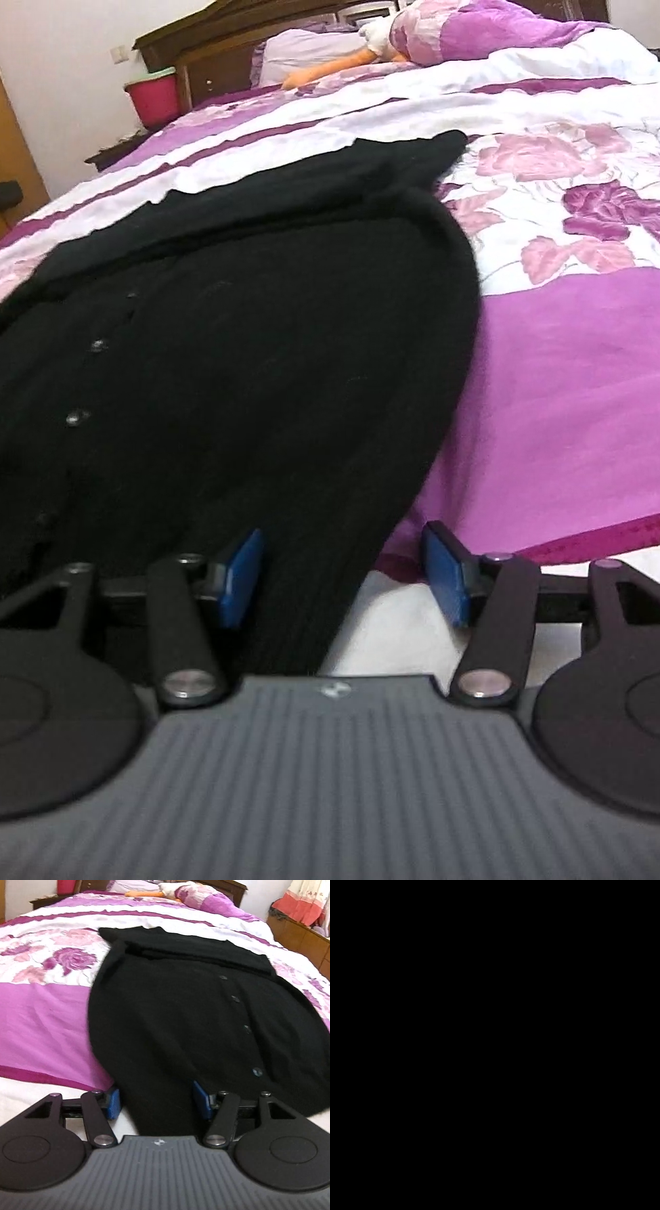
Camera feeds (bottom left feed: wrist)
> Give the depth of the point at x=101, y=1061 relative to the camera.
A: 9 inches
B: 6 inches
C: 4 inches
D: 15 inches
B
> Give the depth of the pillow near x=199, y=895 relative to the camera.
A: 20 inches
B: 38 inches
B
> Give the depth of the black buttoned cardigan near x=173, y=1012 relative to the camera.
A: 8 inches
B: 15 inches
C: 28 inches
A
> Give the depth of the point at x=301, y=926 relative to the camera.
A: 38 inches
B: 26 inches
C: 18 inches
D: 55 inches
D
